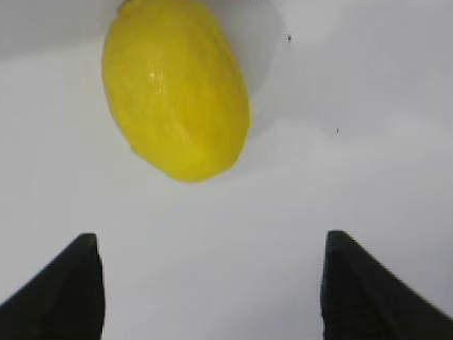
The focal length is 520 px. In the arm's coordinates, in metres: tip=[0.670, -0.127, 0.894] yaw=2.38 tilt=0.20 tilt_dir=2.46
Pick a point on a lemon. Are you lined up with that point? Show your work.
Lemon: at (175, 89)
Where the gripper would land: (170, 158)
Offset right in the image ≈ 0.003 m
Offset up in the image ≈ 0.025 m
Image right, in the arm's axes = (cos(yaw), sin(yaw)) = (cos(2.38), sin(2.38)) = (-0.724, 0.690)
Image up, in the arm's axes = (-sin(yaw), cos(yaw)) = (-0.690, -0.724)
Move = offset right · image right + offset up · image up = 0.003 · (-0.724, 0.690) + 0.025 · (-0.690, -0.724) = (-0.019, -0.016) m
New position = tip + move = (0.670, -0.127) + (-0.019, -0.016) = (0.651, -0.143) m
Distance to move = √((-0.019)² + (-0.016)²) = 0.025 m
Lined up (within 0.02 m)? 0.025 ≥ 0.02, so no
